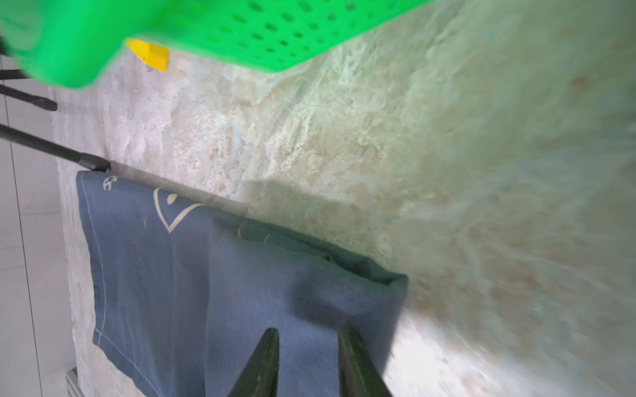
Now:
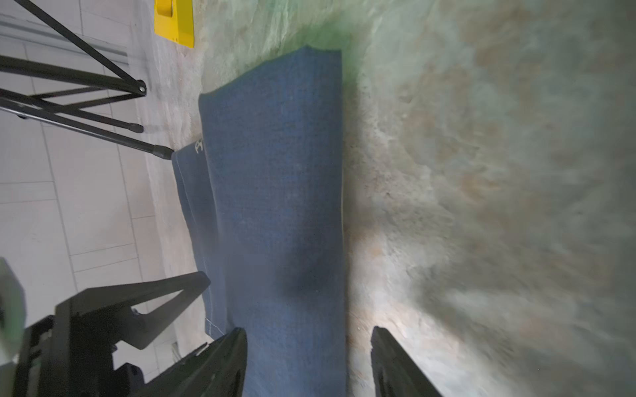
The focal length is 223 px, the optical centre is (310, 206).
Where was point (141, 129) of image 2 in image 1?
[54, 107]
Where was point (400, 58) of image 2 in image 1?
[424, 248]
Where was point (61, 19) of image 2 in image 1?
out of view
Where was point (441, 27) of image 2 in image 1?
[466, 248]
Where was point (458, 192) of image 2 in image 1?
[455, 382]
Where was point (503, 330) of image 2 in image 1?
out of view
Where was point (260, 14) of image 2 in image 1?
[271, 104]
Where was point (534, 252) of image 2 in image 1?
out of view
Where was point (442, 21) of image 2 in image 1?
[468, 243]
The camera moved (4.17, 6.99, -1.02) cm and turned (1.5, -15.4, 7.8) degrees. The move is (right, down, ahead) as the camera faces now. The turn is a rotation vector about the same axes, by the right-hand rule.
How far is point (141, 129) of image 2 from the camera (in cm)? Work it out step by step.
Match in image 1: (54, 107)
Lens distortion: small
Without the rotation = (54, 107) rotated by (-1.5, 15.4, -7.8) degrees = (156, 158)
Disparity in y = 158 − 129 = 29 px
Pixels from centre = 158 − 206 = -48 px
Depth = (focal length × move down − pixels from centre × move ahead) ÷ disparity = (223 × 6.99 − (-48) × (-1.02)) ÷ 29 = (1558.77 − 48.96) ÷ 29 = 1509.81 ÷ 29 = 52.1 cm
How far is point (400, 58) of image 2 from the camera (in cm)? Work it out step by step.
Match in image 1: (424, 248)
Lens distortion: small, but non-square pixels can throw off triangulation
Depth by eye ≈ 9.4 cm
